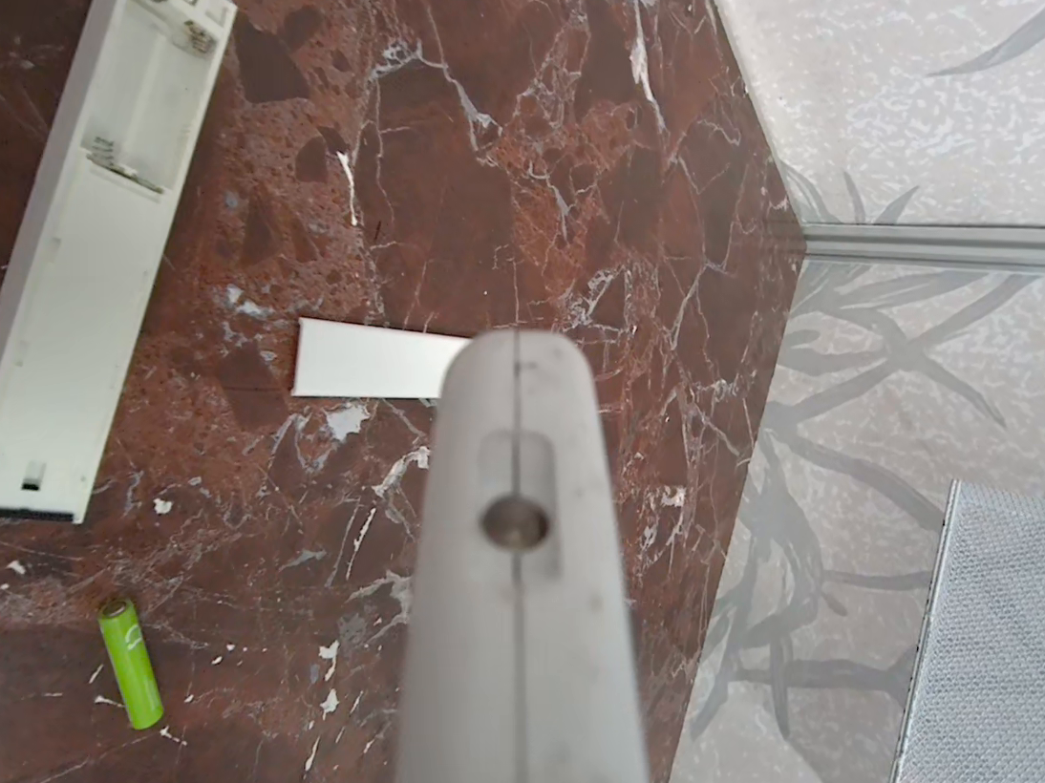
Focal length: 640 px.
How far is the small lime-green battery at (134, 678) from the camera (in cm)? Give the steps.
Real span ≈ 4.6 cm
Opposite edges: (112, 596), (148, 727)
Span in pixels = √((148 − 112)² + (727 − 596)²) = 136 px
Depth = focal length × real span / span in pixels = 640 × 4.6 / 136 = 21.6 cm
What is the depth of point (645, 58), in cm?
42.1
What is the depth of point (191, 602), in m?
0.24
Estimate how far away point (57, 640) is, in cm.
20.4
